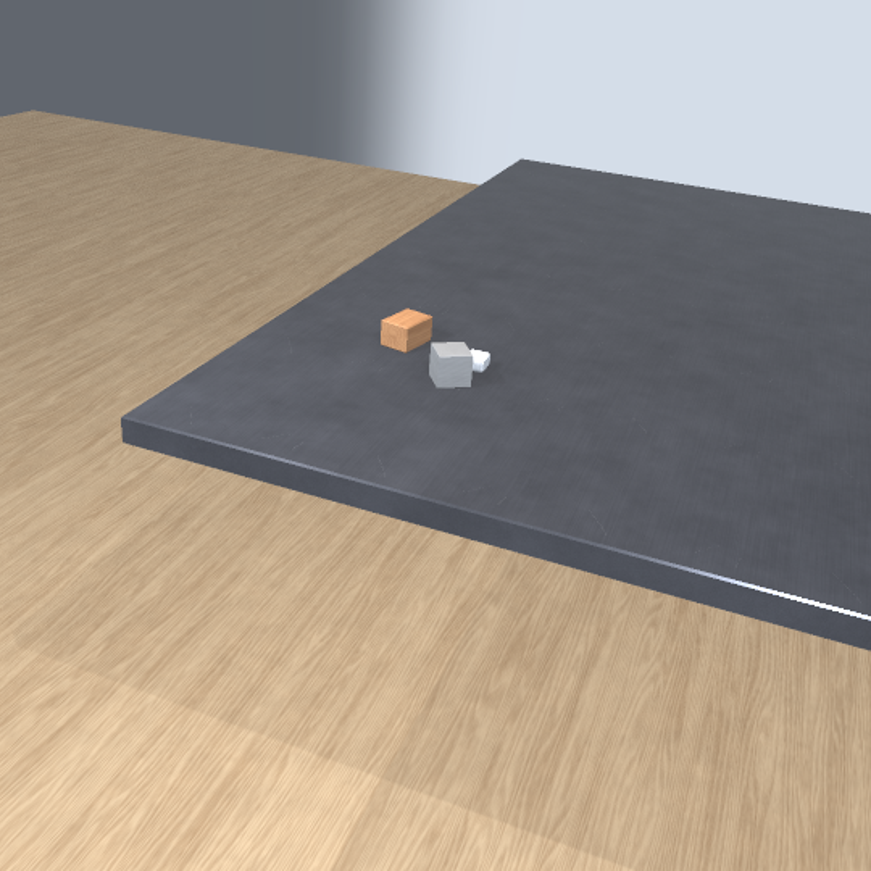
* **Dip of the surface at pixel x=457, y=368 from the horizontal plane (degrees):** 90°
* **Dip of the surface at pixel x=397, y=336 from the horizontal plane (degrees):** 90°
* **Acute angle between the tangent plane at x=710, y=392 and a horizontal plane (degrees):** 0°
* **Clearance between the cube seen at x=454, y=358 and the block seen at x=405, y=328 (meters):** 0.056 m
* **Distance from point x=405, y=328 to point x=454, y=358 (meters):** 0.098 m
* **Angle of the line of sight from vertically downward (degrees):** 62°
